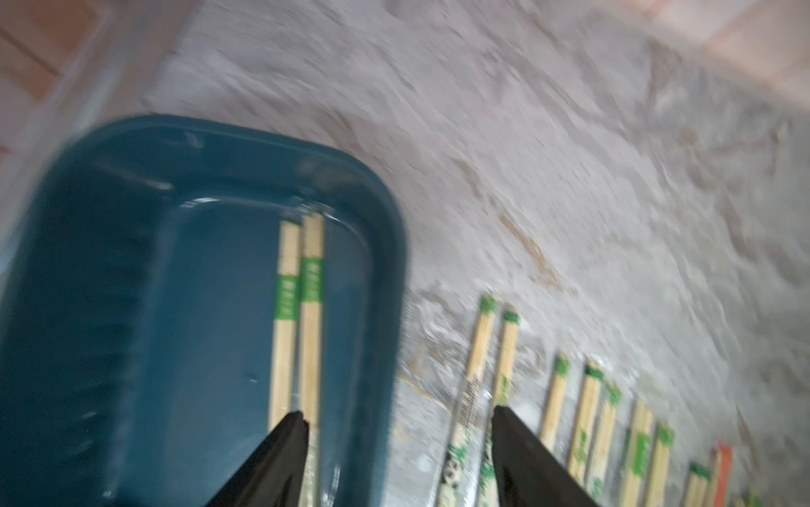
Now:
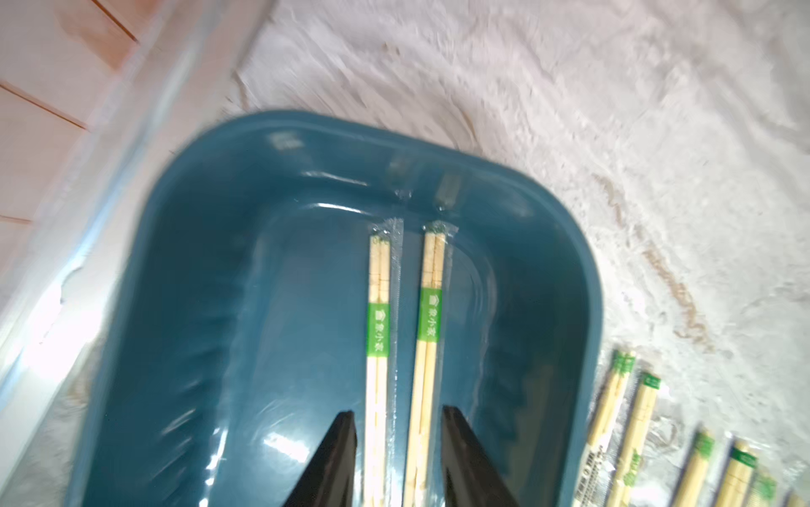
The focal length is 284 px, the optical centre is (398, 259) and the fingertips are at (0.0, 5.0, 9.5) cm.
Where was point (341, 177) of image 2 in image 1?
[228, 170]
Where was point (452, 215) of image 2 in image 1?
[328, 198]
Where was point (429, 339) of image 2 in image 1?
[312, 299]
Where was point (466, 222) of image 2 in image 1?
[341, 203]
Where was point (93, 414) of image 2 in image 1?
out of view
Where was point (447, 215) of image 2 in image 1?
[324, 199]
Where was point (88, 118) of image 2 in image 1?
[13, 144]
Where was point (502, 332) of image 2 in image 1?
[374, 290]
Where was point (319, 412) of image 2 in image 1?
[228, 377]
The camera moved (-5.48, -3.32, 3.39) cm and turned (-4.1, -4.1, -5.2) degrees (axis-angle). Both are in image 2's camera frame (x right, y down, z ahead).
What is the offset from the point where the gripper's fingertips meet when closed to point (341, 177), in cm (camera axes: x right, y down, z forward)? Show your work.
Same point in image 1: (228, 170)
Lens distortion: small
Without the rotation = (228, 170) rotated by (4.1, 4.1, 5.2) degrees = (260, 137)
Disparity in x = 260 − 341 = -81 px
Pixels from centre = 260 − 398 = -138 px
Depth = (focal length × move right − pixels from centre × move ahead) ÷ disparity = (284 × (-5.48) − (-138) × 3.39) ÷ (-81) = (-1556.32 − (-467.82)) ÷ (-81) = -1088.5 ÷ (-81) = 13.4 cm
Right of the camera ≈ -2.7 cm
Down from the camera ≈ -3.6 cm
Offset = (right, down, depth) − fingertips = (-2.7, -3.6, 13.4) − (0.0, 5.0, 9.5) = (-2.7, -8.6, 3.9) cm
Between the fingers? no
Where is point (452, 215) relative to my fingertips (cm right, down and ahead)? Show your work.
Same point in image 1: (328, 198)
Lens distortion: small
Without the rotation = (328, 198) rotated by (4.1, 4.1, 5.2) degrees = (355, 172)
Disparity in x = 355 − 452 = -97 px
Pixels from centre = 355 − 398 = -43 px
Depth = (focal length × move right − pixels from centre × move ahead) ÷ disparity = (284 × (-5.48) − (-43) × 3.39) ÷ (-97) = (-1556.32 − (-145.77)) ÷ (-97) = -1410.55 ÷ (-97) = 14.5 cm
Right of the camera ≈ 2.8 cm
Down from the camera ≈ -2.1 cm
Offset = (right, down, depth) − fingertips = (2.8, -2.1, 14.5) − (0.0, 5.0, 9.5) = (2.8, -7.1, 5.0) cm
Between the fingers? no
